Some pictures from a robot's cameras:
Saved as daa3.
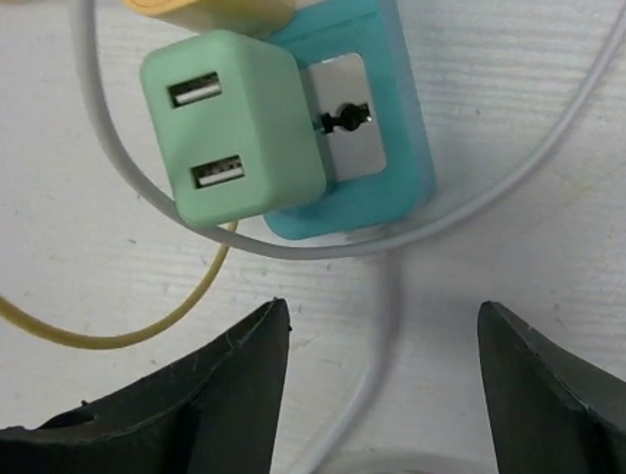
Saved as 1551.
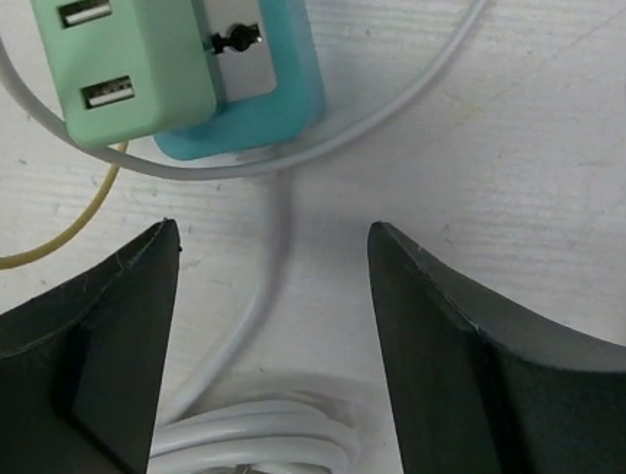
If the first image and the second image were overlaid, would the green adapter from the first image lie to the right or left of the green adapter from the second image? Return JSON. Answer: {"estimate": "right"}
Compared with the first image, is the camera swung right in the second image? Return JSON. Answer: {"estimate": "yes"}
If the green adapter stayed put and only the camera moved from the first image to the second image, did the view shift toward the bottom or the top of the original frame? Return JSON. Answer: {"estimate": "the bottom"}
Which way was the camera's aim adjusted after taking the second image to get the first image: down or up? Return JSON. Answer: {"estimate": "up"}
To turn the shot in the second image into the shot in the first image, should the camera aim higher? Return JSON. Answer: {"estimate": "yes"}
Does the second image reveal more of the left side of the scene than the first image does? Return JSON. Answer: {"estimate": "no"}
